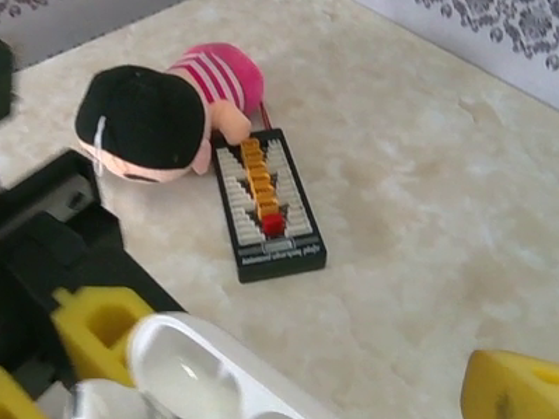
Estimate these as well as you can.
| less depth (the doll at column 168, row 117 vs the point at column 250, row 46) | the doll at column 168, row 117 |
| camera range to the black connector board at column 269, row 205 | 17.1 inches |
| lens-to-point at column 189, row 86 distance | 17.8 inches |
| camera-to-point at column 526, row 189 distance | 19.0 inches |
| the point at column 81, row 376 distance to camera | 5.7 inches |
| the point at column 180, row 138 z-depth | 16.6 inches |
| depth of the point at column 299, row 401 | 4.3 inches |
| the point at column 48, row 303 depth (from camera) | 5.2 inches |
